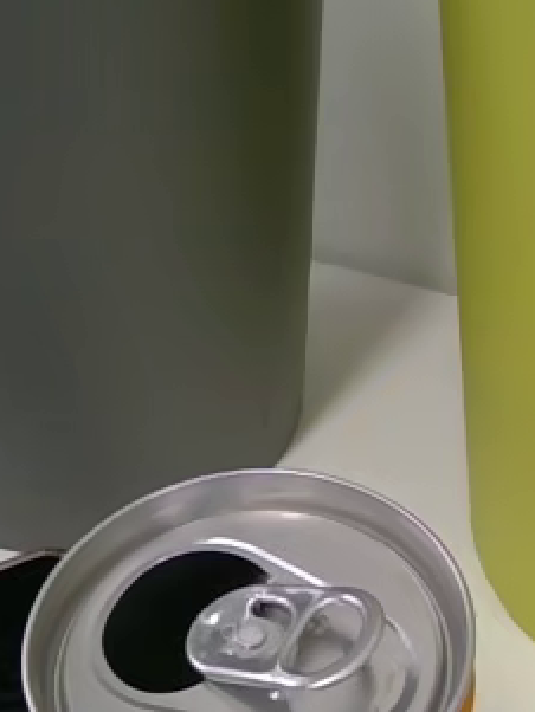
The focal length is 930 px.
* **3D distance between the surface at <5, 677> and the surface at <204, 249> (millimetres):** 120
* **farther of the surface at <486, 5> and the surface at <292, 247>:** surface at <292, 247>
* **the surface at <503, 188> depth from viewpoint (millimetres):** 191
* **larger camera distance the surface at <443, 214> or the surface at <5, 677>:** surface at <443, 214>
